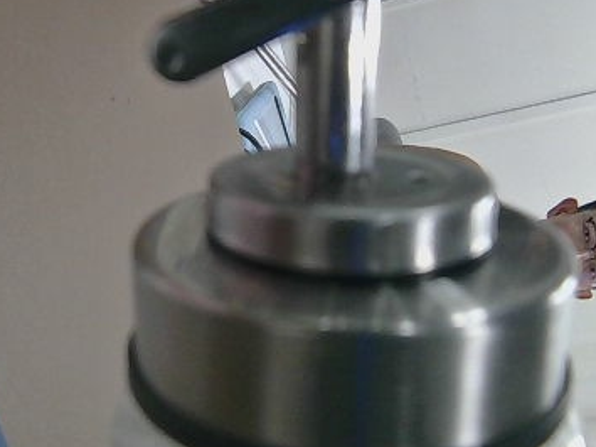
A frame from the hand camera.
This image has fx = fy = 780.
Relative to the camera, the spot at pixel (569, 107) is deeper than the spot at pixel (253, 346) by 226.3 centimetres.
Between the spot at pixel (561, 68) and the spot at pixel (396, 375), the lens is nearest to the spot at pixel (396, 375).
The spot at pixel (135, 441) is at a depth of 25.1 centimetres.
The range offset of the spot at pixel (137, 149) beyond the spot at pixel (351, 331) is 26.4 centimetres.
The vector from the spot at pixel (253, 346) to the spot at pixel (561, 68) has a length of 242.8 centimetres.
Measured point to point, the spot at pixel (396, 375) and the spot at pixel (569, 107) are 243.6 centimetres apart.
